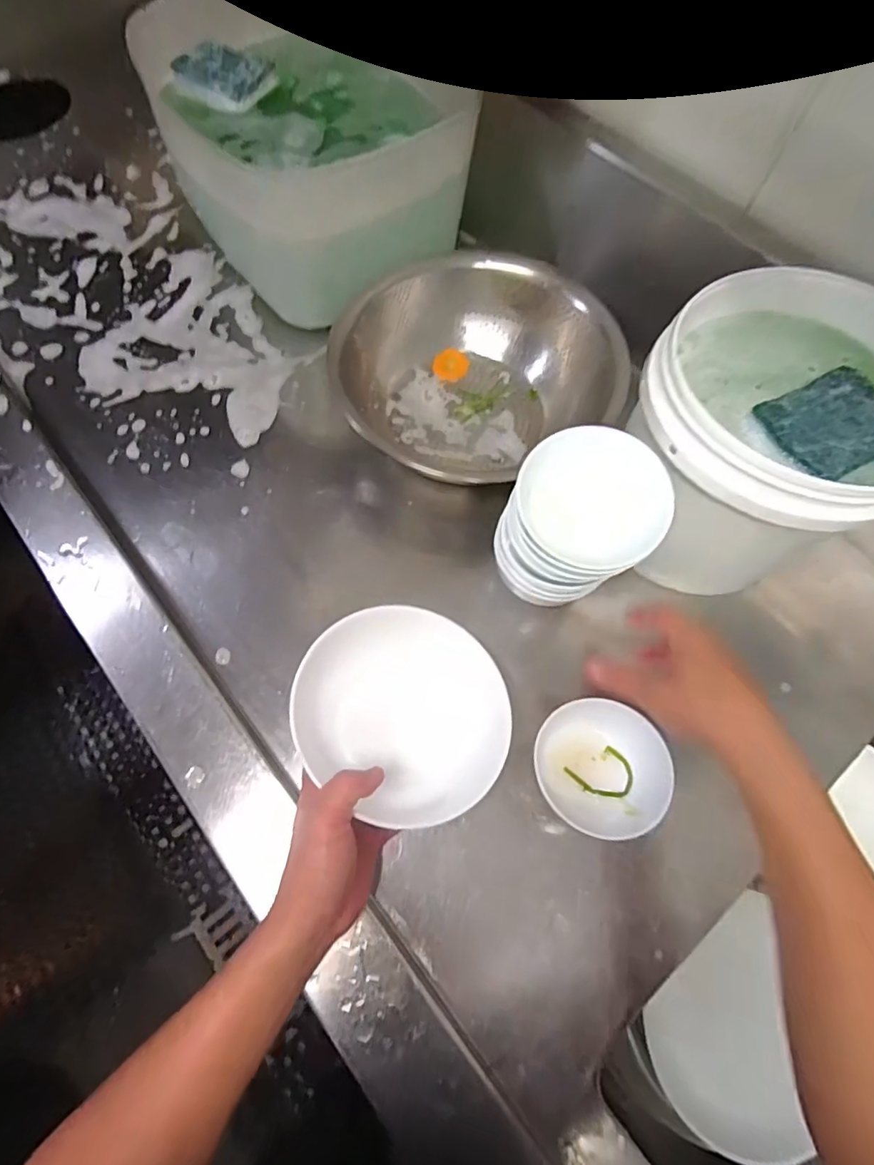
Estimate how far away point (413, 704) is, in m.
0.425
